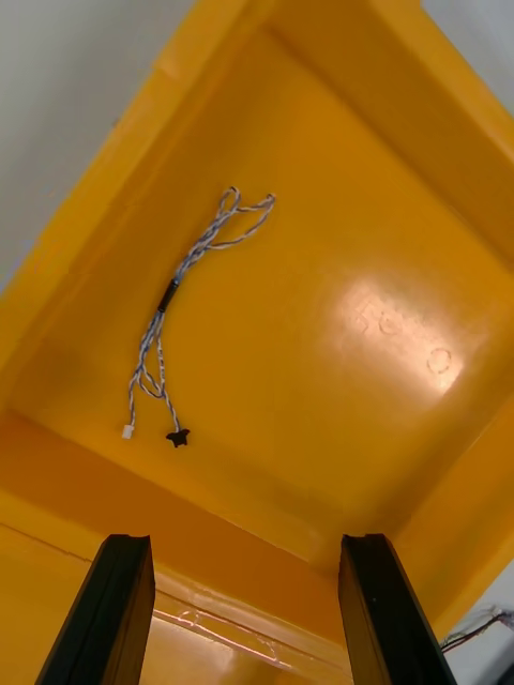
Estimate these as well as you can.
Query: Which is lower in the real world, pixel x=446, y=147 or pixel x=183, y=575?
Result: pixel x=446, y=147
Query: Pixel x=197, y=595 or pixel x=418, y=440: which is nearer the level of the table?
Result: pixel x=418, y=440
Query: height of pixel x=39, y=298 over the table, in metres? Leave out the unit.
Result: 0.065
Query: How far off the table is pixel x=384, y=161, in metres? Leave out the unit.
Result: 0.000
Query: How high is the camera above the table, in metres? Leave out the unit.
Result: 0.261
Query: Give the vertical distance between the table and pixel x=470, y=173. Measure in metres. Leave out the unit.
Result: 0.031
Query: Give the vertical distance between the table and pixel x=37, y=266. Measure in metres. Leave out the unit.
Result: 0.066
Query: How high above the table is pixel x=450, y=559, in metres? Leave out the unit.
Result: 0.044
